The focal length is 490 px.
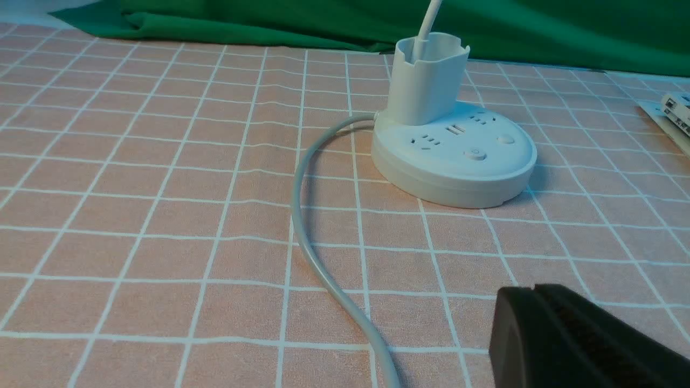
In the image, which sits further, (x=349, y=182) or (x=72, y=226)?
(x=349, y=182)

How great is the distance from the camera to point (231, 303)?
27.5 centimetres

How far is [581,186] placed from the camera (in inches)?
16.02

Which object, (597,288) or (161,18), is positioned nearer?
(597,288)

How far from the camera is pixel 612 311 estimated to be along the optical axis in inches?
11.79

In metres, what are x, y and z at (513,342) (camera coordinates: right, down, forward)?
(0.034, 0.029, 0.100)

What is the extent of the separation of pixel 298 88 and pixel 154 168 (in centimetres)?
19.1

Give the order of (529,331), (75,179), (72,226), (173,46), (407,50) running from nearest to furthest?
(529,331), (72,226), (75,179), (407,50), (173,46)

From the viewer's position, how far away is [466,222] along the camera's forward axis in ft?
1.168

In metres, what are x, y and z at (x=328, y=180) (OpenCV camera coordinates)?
(-0.015, -0.015, 0.380)

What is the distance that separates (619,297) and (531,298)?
245 millimetres

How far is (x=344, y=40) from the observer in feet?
2.014

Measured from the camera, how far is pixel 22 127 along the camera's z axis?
0.401 meters

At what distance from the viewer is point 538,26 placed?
593 millimetres

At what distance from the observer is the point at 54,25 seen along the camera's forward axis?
0.580m

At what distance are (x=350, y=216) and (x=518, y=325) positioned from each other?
251 millimetres

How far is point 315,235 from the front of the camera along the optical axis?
0.328m

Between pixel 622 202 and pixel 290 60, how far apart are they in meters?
0.375

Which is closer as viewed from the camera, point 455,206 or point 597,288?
point 597,288

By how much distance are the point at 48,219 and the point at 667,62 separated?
70.3 centimetres

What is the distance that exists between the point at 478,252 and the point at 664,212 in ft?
0.570

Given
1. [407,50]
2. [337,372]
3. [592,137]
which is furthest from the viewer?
[592,137]

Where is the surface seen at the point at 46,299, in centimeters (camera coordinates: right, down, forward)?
(-16.3, 5.4, 26.5)
